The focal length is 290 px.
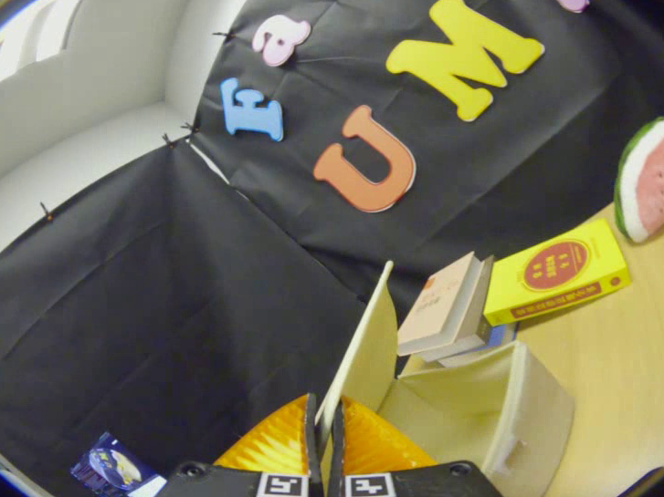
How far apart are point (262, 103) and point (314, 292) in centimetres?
84.4

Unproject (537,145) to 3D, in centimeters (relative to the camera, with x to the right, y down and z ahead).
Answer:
(50.5, -30.2, 55.0)

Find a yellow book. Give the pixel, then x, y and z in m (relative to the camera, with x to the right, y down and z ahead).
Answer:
(553, 272), at (0.385, 0.041, 0.402)

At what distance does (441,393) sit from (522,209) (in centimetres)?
60.7

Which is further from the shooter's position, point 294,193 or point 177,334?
point 294,193

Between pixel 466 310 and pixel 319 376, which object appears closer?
pixel 466 310

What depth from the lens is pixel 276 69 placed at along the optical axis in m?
0.82

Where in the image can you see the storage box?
(518, 414)

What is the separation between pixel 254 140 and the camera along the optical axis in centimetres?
105.8

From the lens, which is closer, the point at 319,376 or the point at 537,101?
the point at 537,101

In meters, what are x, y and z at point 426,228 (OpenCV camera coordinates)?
(0.290, -0.073, 0.878)

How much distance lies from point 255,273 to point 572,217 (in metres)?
1.06

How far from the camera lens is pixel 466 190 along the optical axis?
0.74m

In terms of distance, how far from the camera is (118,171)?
3.364 ft

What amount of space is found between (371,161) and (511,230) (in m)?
0.47

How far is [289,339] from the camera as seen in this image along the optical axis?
99.4 cm

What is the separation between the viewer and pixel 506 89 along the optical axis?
1.696 ft

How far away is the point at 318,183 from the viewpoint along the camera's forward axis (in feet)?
3.33

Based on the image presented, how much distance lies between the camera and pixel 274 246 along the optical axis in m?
1.14
